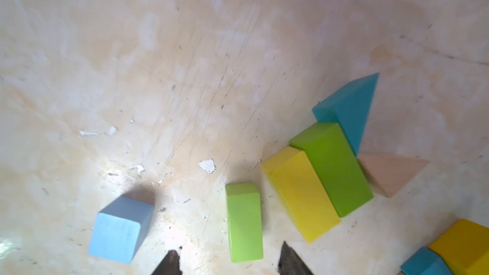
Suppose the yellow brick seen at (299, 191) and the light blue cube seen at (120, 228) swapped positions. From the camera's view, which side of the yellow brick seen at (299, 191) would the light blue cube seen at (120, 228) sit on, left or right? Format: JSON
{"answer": "right"}

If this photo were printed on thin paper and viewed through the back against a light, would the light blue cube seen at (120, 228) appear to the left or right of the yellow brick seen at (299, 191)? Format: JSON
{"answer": "right"}

